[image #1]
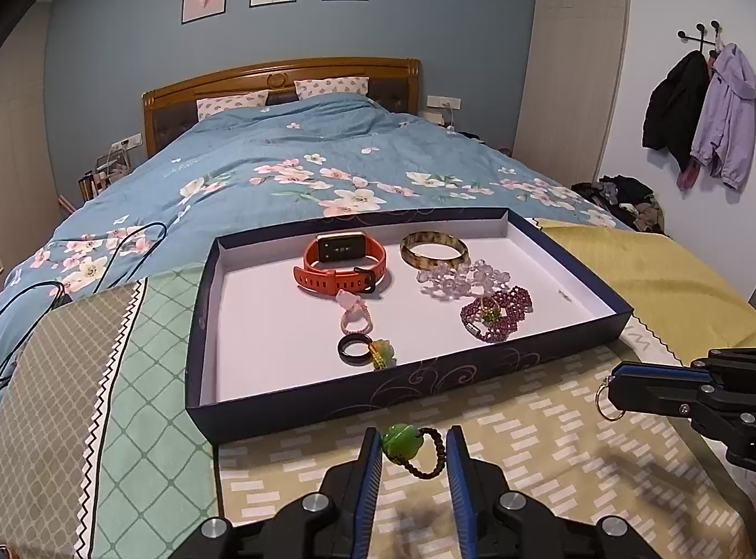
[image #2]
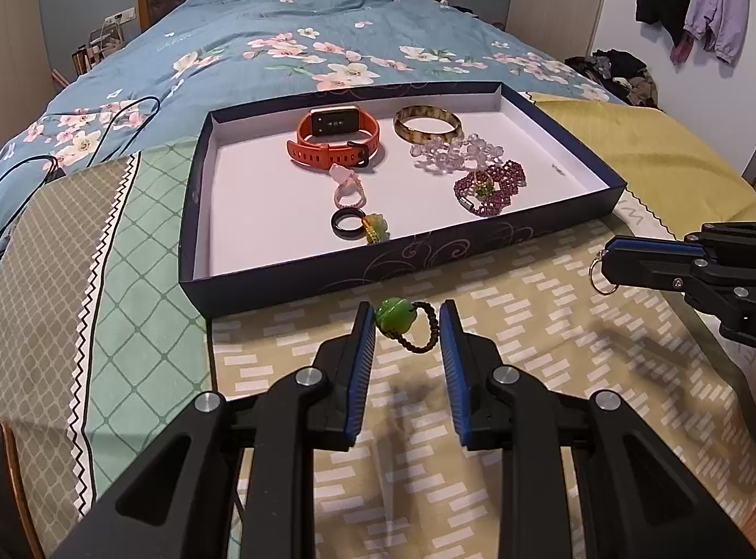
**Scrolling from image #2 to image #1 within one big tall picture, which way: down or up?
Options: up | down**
up

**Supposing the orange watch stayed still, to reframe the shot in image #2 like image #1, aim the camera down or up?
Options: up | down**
up

